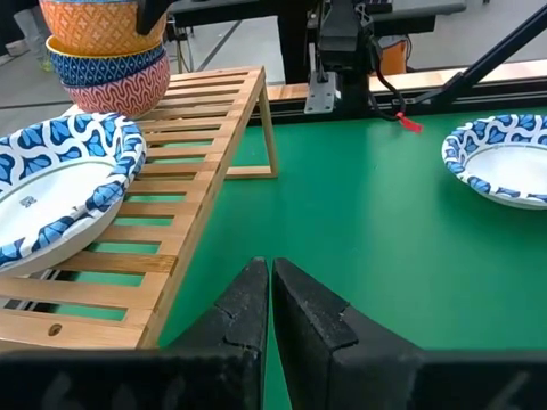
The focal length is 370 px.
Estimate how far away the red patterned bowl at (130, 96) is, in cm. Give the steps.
True size ≈ 10.2 cm
Edges: (80, 106), (169, 79)
Size in the image = √((169 − 80)² + (106 − 79)²) = 93 px
Distance from the camera = focal length × true size ÷ size in the image = 370 × 10.2 ÷ 93 = 40.6 cm
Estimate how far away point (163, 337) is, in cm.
40.4
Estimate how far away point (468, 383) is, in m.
0.04
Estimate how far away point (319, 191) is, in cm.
54.0
